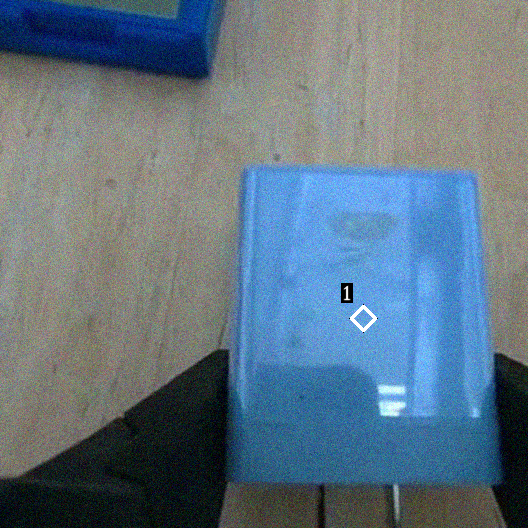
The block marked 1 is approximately 4.2 cm in width.
